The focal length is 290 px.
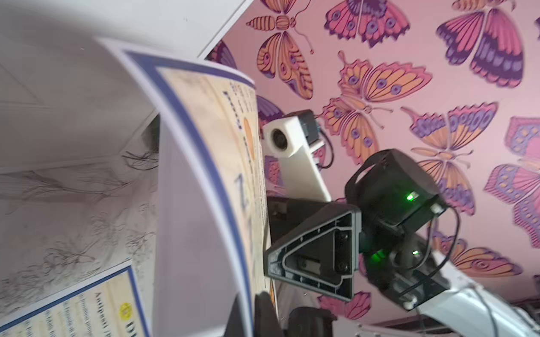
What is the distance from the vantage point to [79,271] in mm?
315

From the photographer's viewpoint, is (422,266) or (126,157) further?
(126,157)

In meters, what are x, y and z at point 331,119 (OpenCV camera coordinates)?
(0.144, -0.112, 0.692)

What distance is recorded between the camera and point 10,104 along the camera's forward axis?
220mm

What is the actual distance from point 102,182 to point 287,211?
256 mm

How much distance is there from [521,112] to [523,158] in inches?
3.42

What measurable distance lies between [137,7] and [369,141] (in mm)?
572

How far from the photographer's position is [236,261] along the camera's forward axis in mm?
71

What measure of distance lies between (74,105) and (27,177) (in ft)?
0.336

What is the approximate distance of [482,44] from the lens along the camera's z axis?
0.575 m

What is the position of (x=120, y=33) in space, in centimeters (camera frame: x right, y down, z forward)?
(-12.8, -10.8, 23.2)

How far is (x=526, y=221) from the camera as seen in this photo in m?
0.630

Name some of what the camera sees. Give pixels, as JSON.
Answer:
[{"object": "sheet", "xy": [209, 160]}]

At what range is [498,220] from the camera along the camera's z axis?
645 millimetres

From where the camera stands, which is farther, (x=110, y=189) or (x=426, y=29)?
(x=426, y=29)

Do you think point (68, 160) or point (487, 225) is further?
point (487, 225)

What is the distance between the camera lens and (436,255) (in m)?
0.369

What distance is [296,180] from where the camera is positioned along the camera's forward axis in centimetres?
27.6
